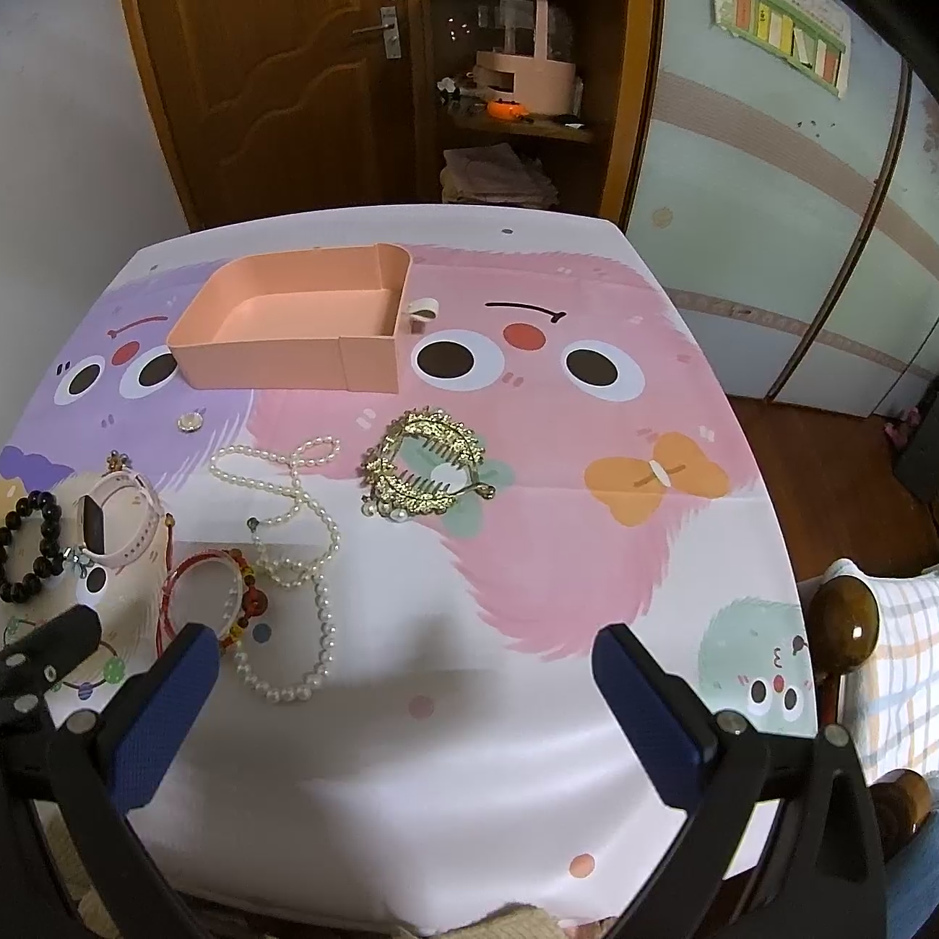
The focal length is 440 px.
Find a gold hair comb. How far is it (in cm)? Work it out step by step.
Position in the image: (399, 493)
Edge pixels: (364, 479), (482, 446)
Apparent size = √((482 − 364)² + (479 − 446)²) = 123 px
Physical size ≈ 7.4 cm
Depth = focal length × physical size ÷ apparent size = 440 × 7.4 ÷ 123 = 26.5 cm
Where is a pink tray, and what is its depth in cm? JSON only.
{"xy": [318, 318], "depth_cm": 34.3}
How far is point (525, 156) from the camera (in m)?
0.998
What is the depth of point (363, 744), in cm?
18.3
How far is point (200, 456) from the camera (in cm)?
27.6
